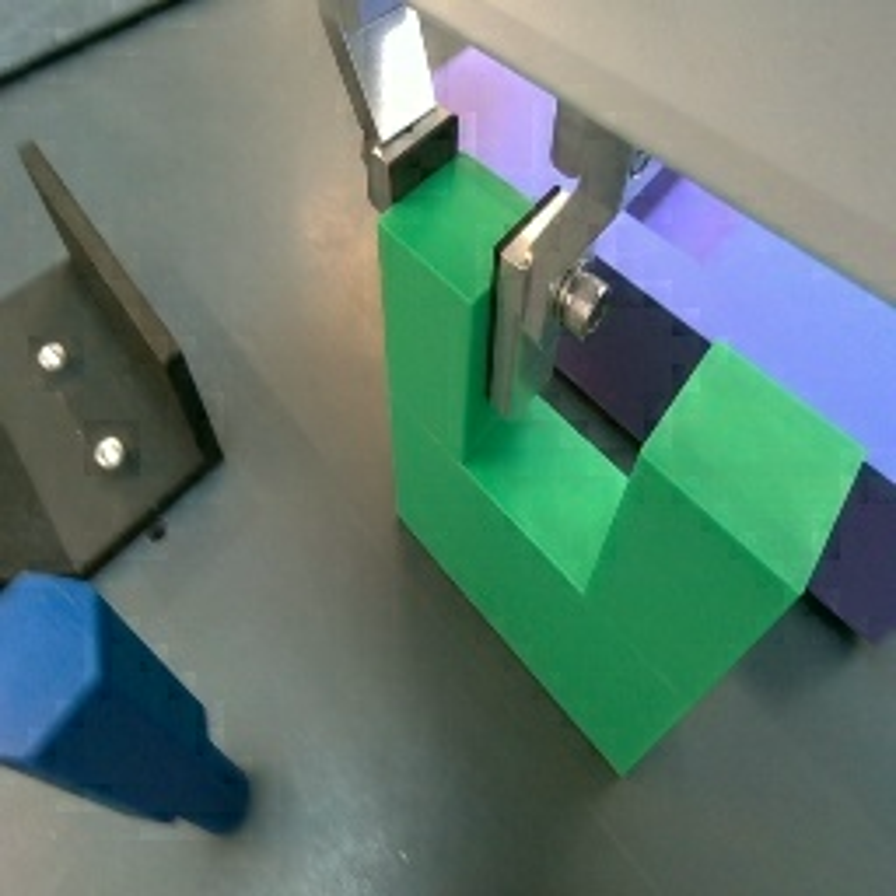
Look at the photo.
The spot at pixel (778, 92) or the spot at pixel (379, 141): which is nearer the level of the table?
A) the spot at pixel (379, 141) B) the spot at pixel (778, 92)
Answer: A
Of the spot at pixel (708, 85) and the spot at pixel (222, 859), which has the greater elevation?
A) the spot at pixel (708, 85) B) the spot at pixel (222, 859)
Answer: A
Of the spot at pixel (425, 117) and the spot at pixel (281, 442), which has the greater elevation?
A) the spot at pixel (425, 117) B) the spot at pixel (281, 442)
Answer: A
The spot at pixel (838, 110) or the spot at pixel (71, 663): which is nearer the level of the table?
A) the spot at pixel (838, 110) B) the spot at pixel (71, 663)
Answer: B
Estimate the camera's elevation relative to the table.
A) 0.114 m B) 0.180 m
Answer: B
